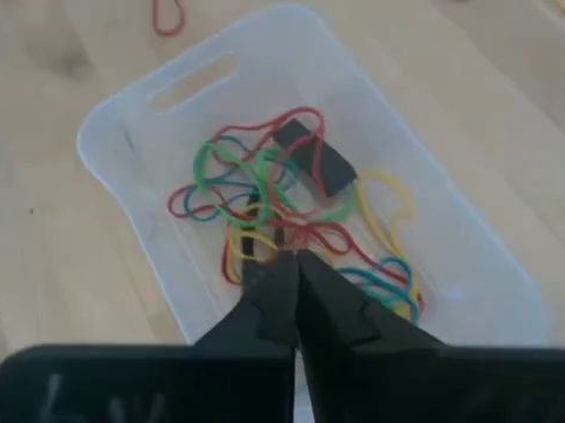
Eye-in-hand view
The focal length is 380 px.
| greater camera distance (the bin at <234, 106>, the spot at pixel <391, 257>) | bin at <234, 106> |
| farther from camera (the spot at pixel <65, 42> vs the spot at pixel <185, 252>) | spot at pixel <65, 42> |
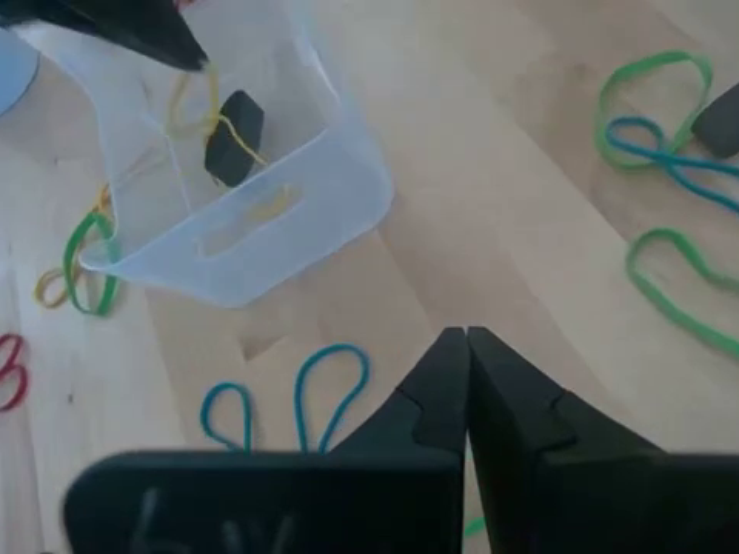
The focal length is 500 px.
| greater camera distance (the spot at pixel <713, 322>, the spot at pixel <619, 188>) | spot at pixel <619, 188> |
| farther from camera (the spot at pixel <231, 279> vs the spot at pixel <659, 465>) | spot at pixel <231, 279> |
